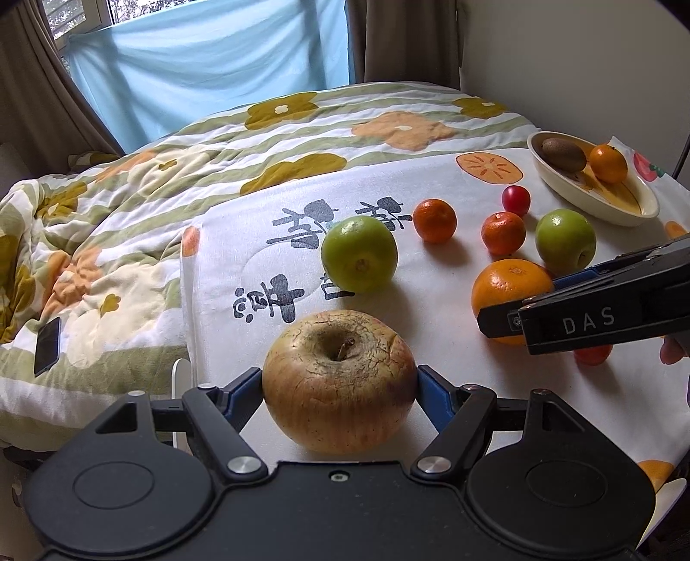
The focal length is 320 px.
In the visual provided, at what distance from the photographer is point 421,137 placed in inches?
30.52

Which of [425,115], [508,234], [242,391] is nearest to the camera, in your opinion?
[242,391]

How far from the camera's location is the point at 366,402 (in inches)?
4.54

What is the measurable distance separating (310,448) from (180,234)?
0.62 meters

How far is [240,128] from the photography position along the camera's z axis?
3.119 feet

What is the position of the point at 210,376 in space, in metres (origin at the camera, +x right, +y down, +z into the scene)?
(-0.085, 0.051, 0.197)

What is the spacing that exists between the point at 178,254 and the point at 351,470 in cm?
63.2

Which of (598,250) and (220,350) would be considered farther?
(598,250)

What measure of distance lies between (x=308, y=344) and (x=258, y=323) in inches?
3.93

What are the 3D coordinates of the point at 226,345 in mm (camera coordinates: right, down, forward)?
(-79, 32, 212)

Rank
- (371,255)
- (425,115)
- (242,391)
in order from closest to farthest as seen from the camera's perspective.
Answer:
1. (242,391)
2. (371,255)
3. (425,115)

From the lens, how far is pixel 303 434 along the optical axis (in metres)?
0.12

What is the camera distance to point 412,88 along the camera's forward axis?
41.16 inches

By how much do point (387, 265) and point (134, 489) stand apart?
0.19 m

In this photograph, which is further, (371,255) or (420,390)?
(371,255)

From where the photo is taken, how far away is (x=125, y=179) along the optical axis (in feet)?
2.56

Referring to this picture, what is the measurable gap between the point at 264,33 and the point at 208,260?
4.669ft

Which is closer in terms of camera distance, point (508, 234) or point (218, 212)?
point (508, 234)

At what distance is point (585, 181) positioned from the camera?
0.31 m

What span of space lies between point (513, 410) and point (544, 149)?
39.0cm

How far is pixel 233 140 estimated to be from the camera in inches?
35.55

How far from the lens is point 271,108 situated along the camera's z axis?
1.00 metres

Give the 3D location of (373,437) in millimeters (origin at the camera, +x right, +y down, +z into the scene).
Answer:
(13, 55, 119)
